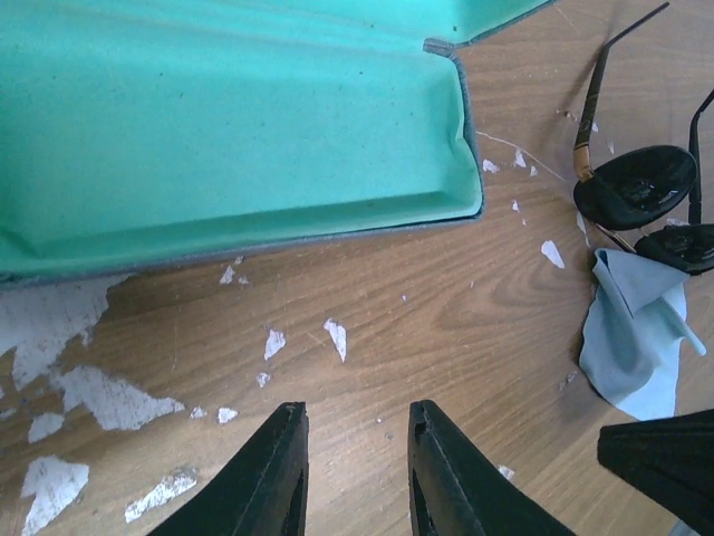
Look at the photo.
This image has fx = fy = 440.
- farther item, the spot at pixel (116, 383) vs the spot at pixel (353, 20): the spot at pixel (353, 20)
- the spot at pixel (199, 353) z distance from camera: 12.7 centimeters
- estimated 3D distance, the spot at pixel (116, 383) to the spot at pixel (434, 165): 13.5 centimeters
